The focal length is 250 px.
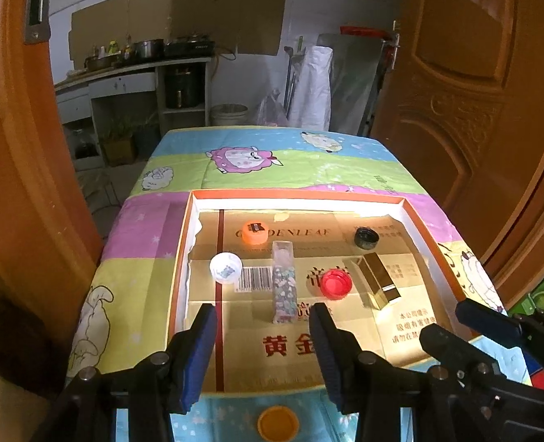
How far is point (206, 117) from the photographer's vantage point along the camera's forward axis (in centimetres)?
159.0

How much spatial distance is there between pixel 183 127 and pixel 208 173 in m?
1.444

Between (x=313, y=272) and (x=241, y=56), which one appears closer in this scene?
(x=313, y=272)

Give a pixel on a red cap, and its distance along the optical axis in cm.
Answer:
(335,284), 23.6 cm

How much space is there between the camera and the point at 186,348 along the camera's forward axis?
0.079 m

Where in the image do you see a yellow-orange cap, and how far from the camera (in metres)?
(277,424), 0.141 metres

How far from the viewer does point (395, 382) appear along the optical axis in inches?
2.30

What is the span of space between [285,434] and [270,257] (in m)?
0.175

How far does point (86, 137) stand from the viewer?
4.831 ft

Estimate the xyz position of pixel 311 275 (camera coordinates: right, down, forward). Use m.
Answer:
(0.041, 0.055, 0.251)

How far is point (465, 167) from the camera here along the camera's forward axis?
0.571 metres

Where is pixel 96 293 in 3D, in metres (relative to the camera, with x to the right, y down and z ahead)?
(-0.180, 0.070, 0.205)

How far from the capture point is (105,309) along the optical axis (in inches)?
7.60

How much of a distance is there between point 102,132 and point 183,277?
183.8 cm

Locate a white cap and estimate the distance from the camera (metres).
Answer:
(226, 268), 0.234 metres

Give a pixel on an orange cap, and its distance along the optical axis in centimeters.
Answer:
(255, 231), 27.7 centimeters

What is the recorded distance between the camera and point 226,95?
185.9 centimetres

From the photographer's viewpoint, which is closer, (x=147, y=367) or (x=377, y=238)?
(x=147, y=367)

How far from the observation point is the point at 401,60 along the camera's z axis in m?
0.804

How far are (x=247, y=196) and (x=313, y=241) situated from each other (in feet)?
0.321

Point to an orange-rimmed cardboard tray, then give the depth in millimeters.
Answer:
(182, 269), 225 millimeters

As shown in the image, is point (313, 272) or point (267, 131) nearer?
point (313, 272)

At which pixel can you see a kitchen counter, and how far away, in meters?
(133, 76), 1.223 meters
